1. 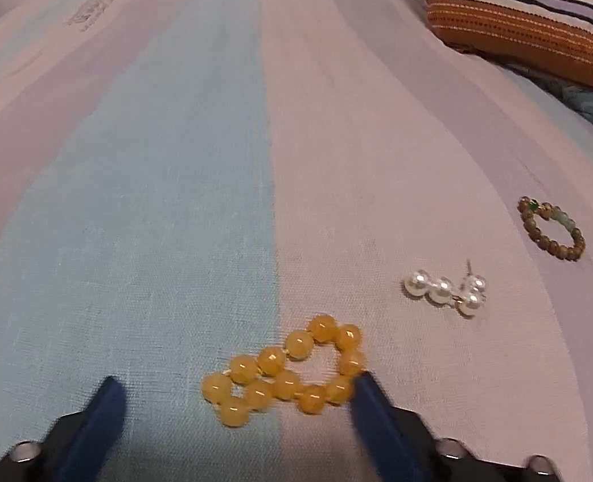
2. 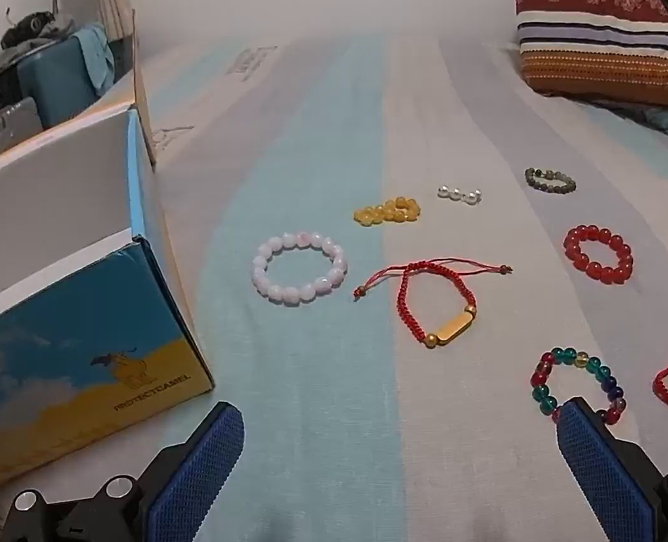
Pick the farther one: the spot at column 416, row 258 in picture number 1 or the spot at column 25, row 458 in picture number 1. spot at column 416, row 258 in picture number 1
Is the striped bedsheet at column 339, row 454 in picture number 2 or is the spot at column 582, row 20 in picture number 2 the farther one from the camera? spot at column 582, row 20 in picture number 2
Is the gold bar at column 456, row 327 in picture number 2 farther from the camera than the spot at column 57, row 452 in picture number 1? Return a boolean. True
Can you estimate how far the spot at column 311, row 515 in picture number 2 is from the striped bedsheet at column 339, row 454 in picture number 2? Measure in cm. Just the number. 3.7
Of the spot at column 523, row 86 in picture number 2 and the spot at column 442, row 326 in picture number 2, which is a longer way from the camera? spot at column 523, row 86 in picture number 2
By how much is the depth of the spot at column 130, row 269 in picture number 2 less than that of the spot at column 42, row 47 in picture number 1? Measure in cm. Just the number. 29.1
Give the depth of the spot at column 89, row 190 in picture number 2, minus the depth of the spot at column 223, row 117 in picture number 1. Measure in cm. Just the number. 8.6
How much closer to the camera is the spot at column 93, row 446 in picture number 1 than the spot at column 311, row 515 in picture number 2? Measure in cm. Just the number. 10.2
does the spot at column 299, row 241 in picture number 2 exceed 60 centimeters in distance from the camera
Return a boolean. False
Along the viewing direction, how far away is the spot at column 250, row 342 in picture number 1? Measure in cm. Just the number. 12.0
